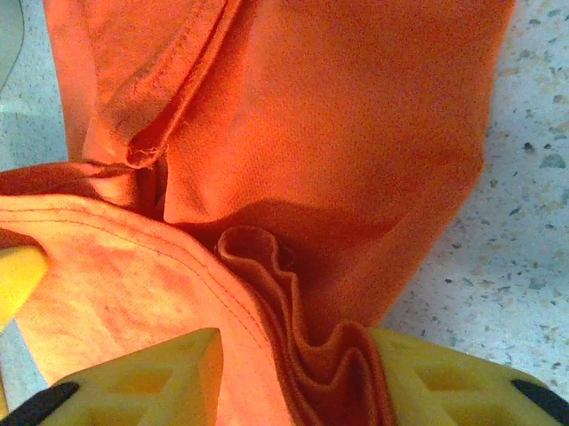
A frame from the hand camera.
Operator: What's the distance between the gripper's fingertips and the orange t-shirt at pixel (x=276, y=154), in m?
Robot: 0.064
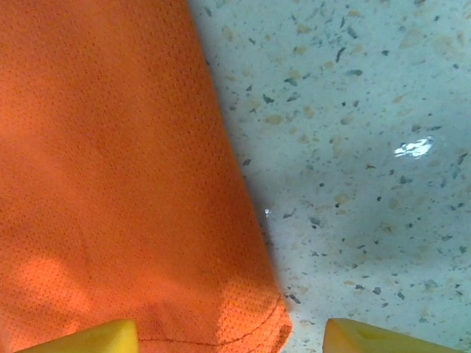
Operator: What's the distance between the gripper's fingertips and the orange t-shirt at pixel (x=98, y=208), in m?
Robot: 0.058
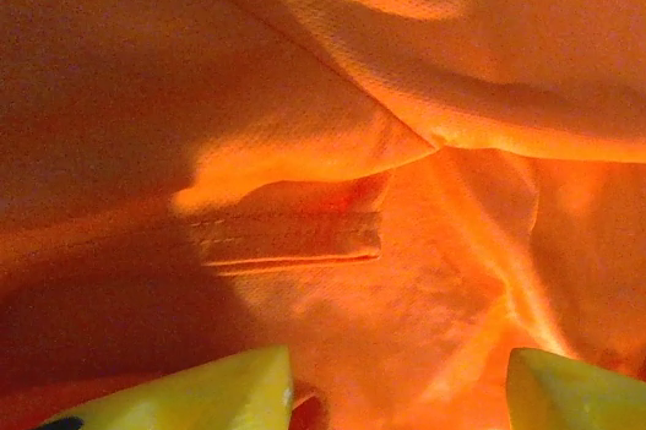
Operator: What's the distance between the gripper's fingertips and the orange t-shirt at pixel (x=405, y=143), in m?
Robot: 0.074
